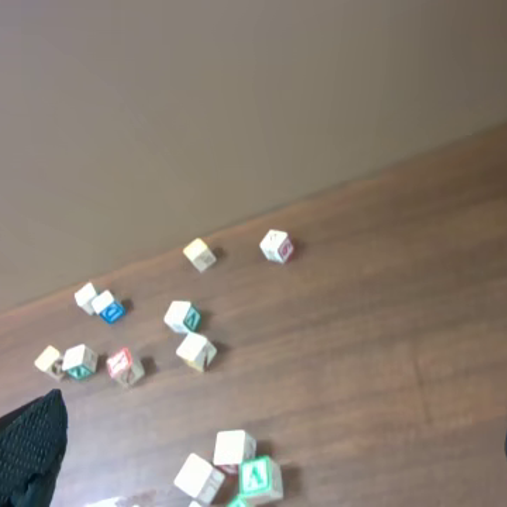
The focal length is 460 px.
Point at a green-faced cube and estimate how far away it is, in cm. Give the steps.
Pixel: (261, 473)
Edge pixels: (240, 480), (280, 480)
Span in the image = 280 - 240 = 40 px
Actual span ~ 3.6 cm
Depth = focal length * actual span / span in the image = 460 * 3.6 / 40 = 41.4 cm
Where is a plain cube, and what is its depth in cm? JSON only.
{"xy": [278, 247], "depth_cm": 59.8}
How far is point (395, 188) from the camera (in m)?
0.63
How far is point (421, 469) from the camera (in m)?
0.39
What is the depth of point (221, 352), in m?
0.55
